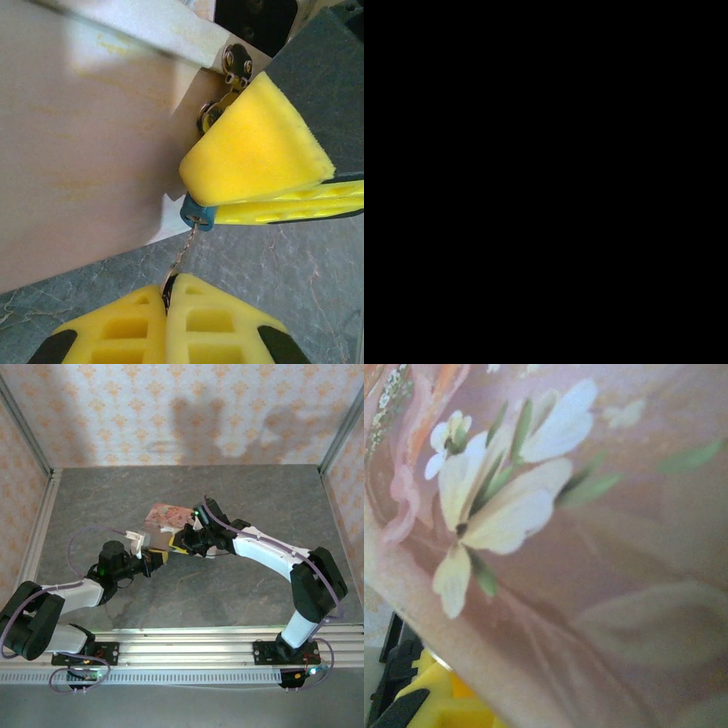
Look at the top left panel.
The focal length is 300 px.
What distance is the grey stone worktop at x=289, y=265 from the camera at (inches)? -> 14.1 inches or so.
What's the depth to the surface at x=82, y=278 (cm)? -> Depth: 19.8 centimetres.
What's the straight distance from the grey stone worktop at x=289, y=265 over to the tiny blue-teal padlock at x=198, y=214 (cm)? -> About 30.4 centimetres, straight-line.
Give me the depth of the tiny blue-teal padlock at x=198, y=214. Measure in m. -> 0.094 metres from the camera.
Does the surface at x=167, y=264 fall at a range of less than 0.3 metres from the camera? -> yes
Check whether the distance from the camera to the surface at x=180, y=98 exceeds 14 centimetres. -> no
